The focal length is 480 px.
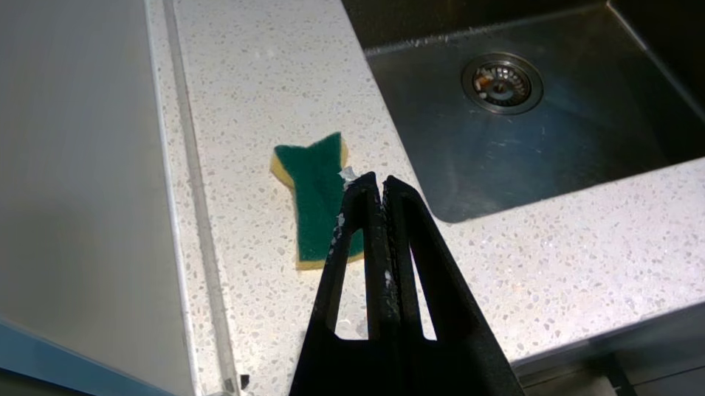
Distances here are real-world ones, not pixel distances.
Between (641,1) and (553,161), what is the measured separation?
0.953 feet

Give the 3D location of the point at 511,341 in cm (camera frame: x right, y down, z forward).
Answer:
(9.9, 9.1, 30.1)

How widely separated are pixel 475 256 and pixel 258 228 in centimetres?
15.1

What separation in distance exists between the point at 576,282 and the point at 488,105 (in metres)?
0.40

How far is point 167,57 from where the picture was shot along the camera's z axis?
1.348 feet

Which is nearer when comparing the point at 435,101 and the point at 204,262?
the point at 204,262

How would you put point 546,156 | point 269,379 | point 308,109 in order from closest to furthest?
point 269,379, point 308,109, point 546,156

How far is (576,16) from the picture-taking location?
0.75 metres

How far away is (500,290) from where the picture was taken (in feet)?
1.04

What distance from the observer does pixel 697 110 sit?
65.7 cm

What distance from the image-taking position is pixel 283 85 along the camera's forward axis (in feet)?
1.35

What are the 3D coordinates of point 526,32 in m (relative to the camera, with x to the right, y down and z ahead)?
(0.262, -0.250, 0.738)

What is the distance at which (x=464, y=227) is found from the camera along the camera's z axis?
0.34m

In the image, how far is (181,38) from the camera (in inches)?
17.04

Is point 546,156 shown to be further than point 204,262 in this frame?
Yes

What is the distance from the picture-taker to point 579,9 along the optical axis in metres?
0.75

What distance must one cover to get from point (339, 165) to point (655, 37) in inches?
23.29

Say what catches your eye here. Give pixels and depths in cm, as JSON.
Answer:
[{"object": "sponge", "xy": [317, 206], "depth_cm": 34.4}]
